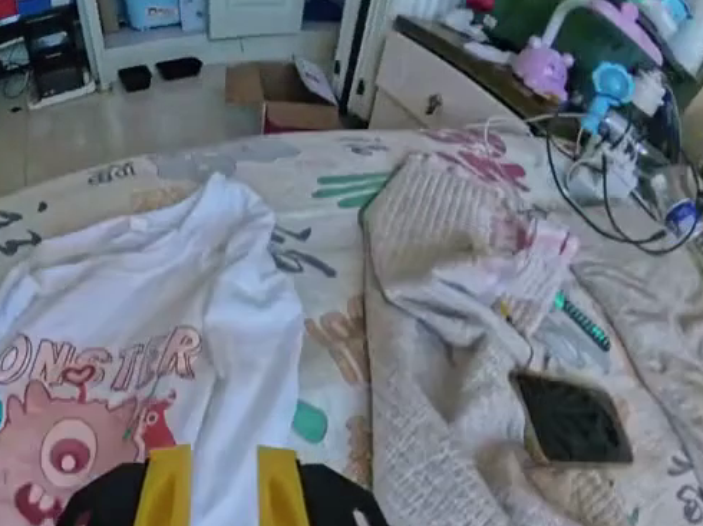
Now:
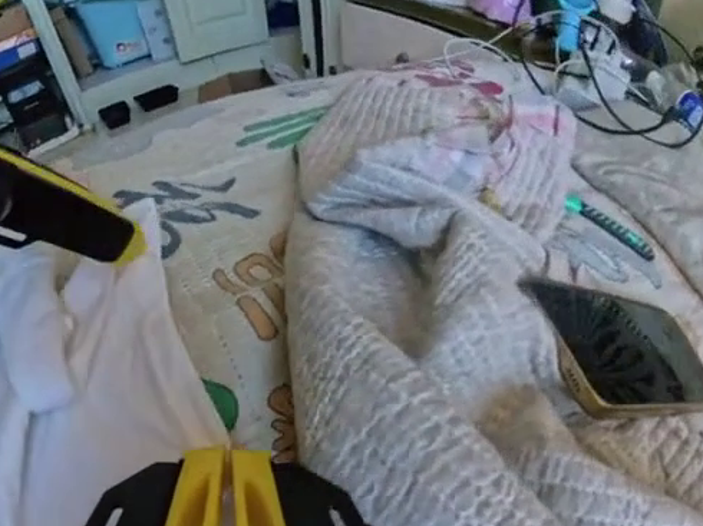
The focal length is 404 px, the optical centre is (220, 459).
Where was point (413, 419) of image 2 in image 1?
[450, 463]
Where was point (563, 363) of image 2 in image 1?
[526, 430]
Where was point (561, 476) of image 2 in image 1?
[516, 500]
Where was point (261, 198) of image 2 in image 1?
[335, 257]
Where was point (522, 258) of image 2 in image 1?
[516, 356]
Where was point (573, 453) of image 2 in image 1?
[523, 486]
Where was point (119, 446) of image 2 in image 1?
[252, 448]
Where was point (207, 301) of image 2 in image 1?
[305, 346]
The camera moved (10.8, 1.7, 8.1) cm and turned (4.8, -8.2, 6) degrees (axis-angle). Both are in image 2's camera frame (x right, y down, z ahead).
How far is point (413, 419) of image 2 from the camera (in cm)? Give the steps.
Match in image 1: (450, 463)
Lens distortion: too large to triangulate
Depth by eye ≈ 12.0 cm
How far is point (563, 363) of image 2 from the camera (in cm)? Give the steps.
Match in image 1: (526, 430)
Lens distortion: too large to triangulate
Depth by eye ≈ 14.1 cm
